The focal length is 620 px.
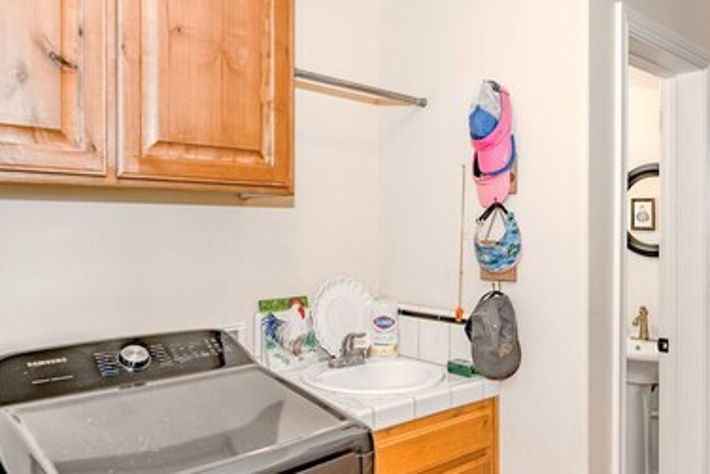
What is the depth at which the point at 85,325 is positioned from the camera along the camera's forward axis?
172cm

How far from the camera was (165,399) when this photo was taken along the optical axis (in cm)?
142

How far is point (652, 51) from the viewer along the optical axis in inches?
85.1

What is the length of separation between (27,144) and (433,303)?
1.36 metres

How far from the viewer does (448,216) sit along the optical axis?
2160 mm

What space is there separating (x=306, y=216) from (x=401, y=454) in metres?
0.91

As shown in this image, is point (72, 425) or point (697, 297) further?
point (697, 297)

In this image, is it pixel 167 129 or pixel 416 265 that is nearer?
pixel 167 129

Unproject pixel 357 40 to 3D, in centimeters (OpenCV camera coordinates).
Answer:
(1, -73, 240)

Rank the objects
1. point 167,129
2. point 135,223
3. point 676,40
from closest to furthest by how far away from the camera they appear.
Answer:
1. point 167,129
2. point 135,223
3. point 676,40

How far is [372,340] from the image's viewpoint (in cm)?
224

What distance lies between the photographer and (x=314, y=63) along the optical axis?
2.27m

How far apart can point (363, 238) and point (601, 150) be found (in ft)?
3.08

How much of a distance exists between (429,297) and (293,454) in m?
1.13

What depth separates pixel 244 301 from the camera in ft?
6.73

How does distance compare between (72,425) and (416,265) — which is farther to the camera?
(416,265)

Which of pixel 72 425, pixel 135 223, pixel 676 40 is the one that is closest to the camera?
pixel 72 425

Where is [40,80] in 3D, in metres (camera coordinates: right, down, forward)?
(-0.65, -0.32, 1.36)

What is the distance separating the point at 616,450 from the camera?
71.9 inches

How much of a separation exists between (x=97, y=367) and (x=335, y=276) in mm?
976

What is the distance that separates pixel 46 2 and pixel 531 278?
1439 millimetres

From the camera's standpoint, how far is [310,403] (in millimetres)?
1414

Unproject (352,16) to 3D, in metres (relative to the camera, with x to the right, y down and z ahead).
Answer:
(-0.01, -0.81, 2.38)
